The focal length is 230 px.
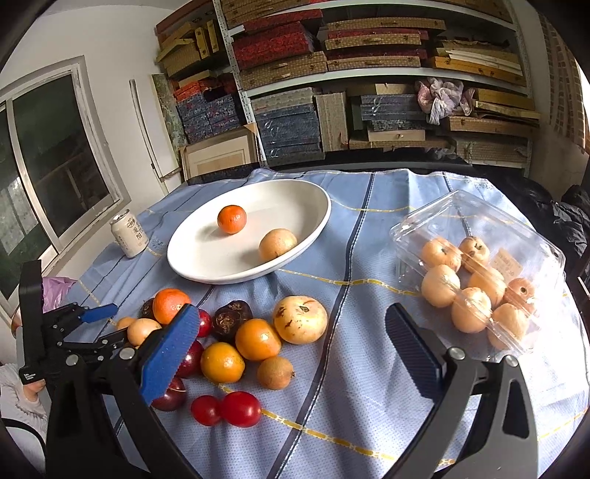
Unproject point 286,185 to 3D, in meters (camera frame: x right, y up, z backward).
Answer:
(-0.010, 0.105, -0.405)

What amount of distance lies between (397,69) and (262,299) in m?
1.319

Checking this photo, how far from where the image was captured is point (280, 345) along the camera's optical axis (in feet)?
0.585

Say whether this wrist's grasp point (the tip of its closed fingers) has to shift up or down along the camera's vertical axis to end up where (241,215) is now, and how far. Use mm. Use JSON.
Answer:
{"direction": "up", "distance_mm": 78}

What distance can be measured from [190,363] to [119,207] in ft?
4.853

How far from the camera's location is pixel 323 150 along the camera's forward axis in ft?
4.382

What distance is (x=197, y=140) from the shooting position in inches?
59.60

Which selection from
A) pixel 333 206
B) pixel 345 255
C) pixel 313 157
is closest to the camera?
pixel 345 255

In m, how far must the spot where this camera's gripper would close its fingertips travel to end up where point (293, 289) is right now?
0.109

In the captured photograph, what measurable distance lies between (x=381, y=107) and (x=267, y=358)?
52.53 inches

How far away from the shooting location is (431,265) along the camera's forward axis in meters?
0.192

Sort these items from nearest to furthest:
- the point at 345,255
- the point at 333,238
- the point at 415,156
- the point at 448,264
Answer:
the point at 448,264 < the point at 345,255 < the point at 333,238 < the point at 415,156

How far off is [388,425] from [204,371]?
0.151 metres

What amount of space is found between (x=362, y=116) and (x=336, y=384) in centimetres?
132.8

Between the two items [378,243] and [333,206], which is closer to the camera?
[378,243]

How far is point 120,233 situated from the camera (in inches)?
14.13

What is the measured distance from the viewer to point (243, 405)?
13.0 centimetres

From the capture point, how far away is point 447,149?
3.224ft

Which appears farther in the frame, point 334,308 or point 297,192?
point 297,192

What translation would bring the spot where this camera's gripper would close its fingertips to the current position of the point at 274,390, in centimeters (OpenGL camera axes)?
(-1.5, -8.0, -2.1)

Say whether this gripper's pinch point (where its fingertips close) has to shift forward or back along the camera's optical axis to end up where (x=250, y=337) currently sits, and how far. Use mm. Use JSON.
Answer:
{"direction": "forward", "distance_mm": 39}

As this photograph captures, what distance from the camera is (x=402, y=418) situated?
0.112m

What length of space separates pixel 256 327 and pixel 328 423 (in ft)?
0.320

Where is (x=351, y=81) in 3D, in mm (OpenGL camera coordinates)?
(367, 976, -1088)

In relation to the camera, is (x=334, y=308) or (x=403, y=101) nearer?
(x=334, y=308)

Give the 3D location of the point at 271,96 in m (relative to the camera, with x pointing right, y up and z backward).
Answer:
(-0.127, 0.911, -1.197)

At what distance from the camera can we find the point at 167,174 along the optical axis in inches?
57.83
